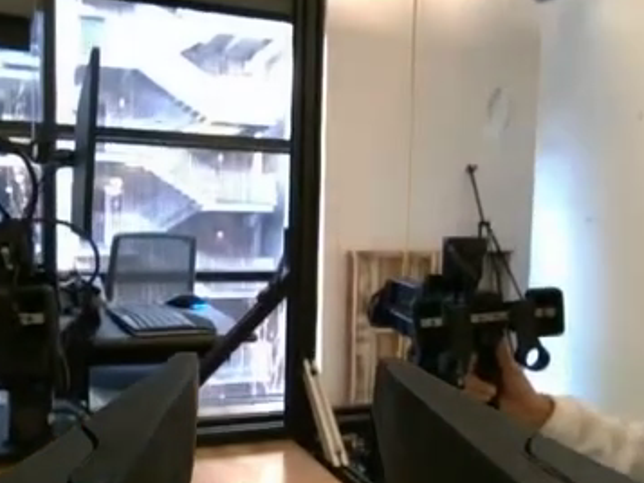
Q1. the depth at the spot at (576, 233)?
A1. About 363.6 centimetres.

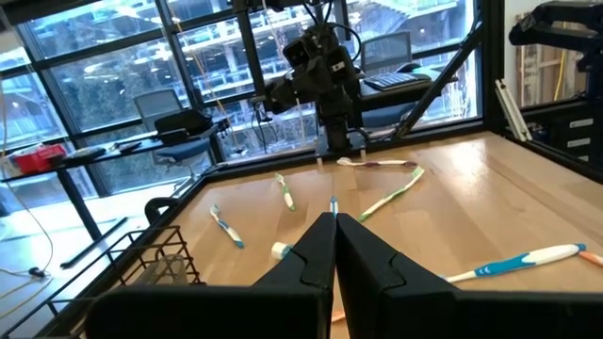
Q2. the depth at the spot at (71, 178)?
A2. About 259.7 centimetres.

